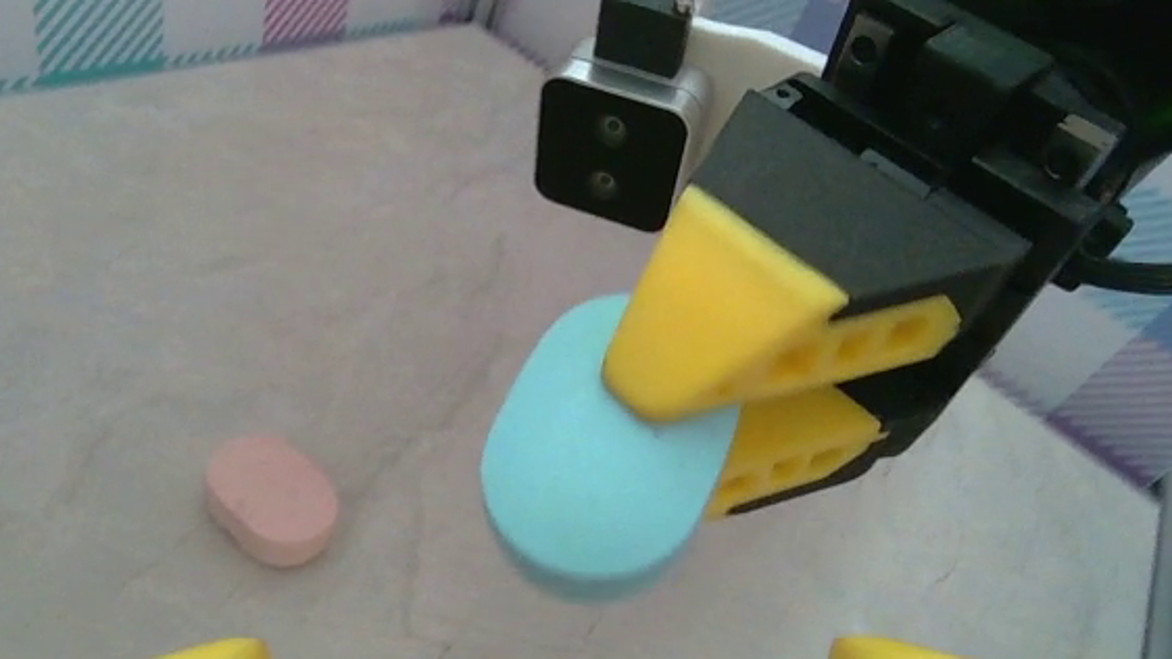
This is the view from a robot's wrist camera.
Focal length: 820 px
Input: What's the distance to the pale pink oval case at pixel (x=274, y=501) from the camera position? Give it in centimetres.
Output: 32.8
Input: Before I do anything, I need to know how wide the pale pink oval case at pixel (x=274, y=501) is. Give it in centimetres.
Output: 5.9
